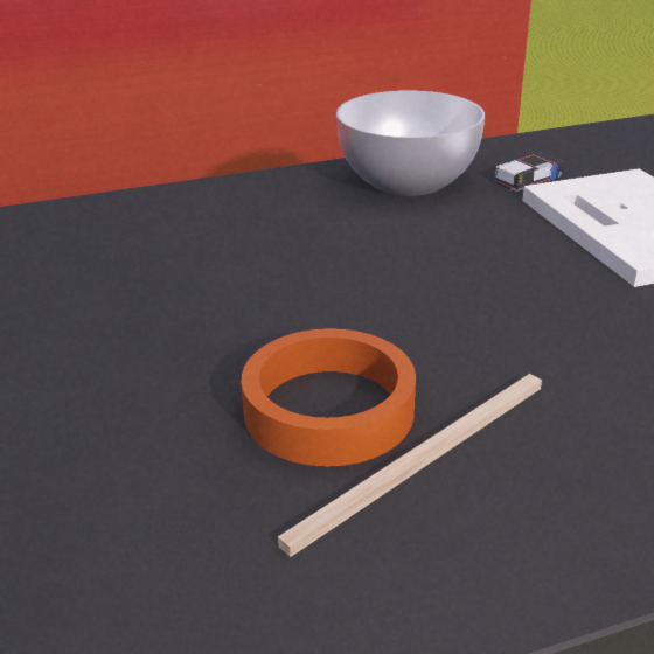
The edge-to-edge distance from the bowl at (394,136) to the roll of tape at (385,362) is 0.229 metres.
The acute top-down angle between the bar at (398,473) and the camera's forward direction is 48°.
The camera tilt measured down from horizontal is 32°.
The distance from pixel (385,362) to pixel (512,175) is 0.313 metres.
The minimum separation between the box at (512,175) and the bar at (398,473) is 0.281 metres.
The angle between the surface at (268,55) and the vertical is 0°.
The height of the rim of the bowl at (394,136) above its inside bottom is 0.059 metres.
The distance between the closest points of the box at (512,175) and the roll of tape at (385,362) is 0.294 metres.
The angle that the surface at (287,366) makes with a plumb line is 0°.
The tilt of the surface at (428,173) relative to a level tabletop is 67°.
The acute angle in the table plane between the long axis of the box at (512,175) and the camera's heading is 55°.
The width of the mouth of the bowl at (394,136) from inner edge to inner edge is 0.120 metres.
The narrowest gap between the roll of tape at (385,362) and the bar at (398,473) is 0.013 metres.
